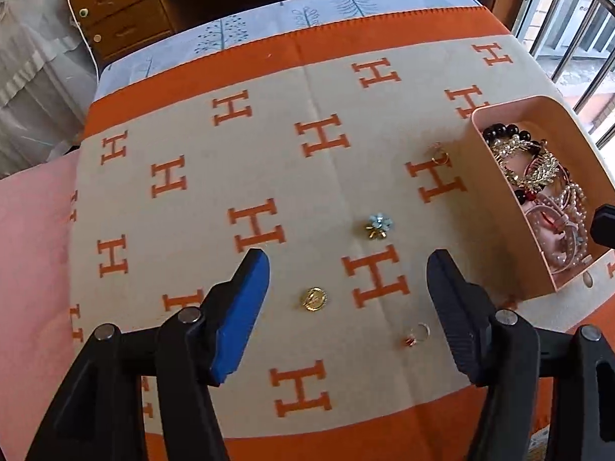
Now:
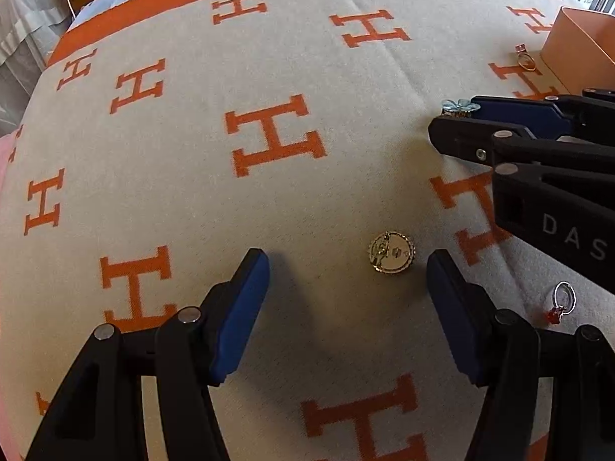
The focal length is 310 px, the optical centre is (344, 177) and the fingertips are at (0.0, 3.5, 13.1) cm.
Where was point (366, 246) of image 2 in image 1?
[302, 296]
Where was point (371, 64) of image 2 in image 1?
[318, 172]
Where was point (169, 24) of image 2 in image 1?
[182, 118]
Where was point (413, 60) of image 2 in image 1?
[347, 167]
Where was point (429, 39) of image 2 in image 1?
[364, 142]
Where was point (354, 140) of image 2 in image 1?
[302, 232]
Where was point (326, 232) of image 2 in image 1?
[283, 287]
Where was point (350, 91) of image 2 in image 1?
[303, 196]
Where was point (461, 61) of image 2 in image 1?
[385, 163]
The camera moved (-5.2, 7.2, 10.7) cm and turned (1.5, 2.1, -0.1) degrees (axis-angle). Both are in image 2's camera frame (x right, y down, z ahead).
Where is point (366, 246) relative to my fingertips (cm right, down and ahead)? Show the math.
Same point in image 1: (302, 296)
Lens distortion: too large to triangulate
Estimated depth: about 12.8 cm
Right of the camera = (x - centre x) * depth / focal length = (366 - 344) * 12.8 / 310 = 0.9 cm
Down from the camera = (y - centre y) * depth / focal length = (246 - 177) * 12.8 / 310 = 2.8 cm
From the fingertips = (right, down, depth) - fingertips = (0.9, 2.8, 12.8) - (0.0, 3.5, 13.1) = (0.9, -0.7, -0.3) cm
Would closing now pinch that exact spot? yes
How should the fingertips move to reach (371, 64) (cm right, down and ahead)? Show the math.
Same point in image 1: (318, 172)
Lens distortion: small
Without the rotation = (318, 172) rotated by (-1.5, -2.1, 0.1) degrees = (307, 180)
Shift in y = 180 - 64 = 116 px
Pixels from centre = 180 - 177 = 3 px
Depth = (focal length * move down - pixels from centre * move ahead) / shift = (310 * 7.2 - 3 * 10.7) / 116 = (2232 - 32.1) / 116 = 2199.9 / 116 = 19.0 cm
Right of the camera: about 1.7 cm
Down from the camera: about -7.3 cm
From the fingertips = (right, down, depth) - fingertips = (1.7, -7.3, 19.0) - (0.0, 3.5, 13.1) = (1.7, -10.8, 5.9) cm
Would closing now pinch that exact spot? no
